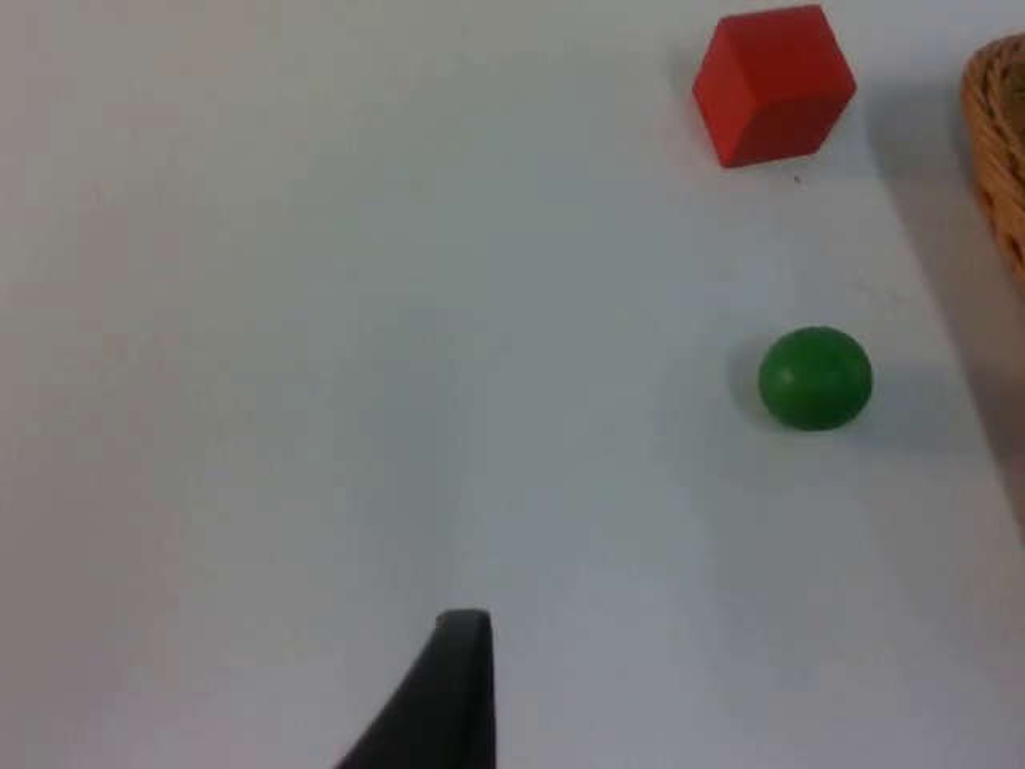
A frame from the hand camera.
Query: In the real world, how wide is the green ball at (814, 378)? Reply in plain English.
Result: It measures about 1.7 inches.
Query: So how far away from us is the red cube at (774, 84) in this picture? Reply in plain English.
Result: About 16.7 inches.
Query: How long would a straight line from the green ball at (814, 378) to the red cube at (774, 84) be? Reply in plain English.
Result: The distance is about 5.2 inches.
